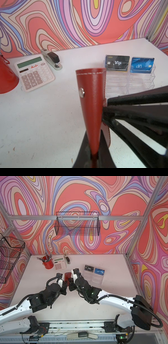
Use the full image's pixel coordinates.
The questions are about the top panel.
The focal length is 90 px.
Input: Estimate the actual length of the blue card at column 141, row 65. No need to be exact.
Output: 9cm
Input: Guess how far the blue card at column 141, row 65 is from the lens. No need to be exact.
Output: 37cm
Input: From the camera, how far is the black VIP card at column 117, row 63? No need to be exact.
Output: 36cm
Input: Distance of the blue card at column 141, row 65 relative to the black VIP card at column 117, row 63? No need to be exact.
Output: 10cm
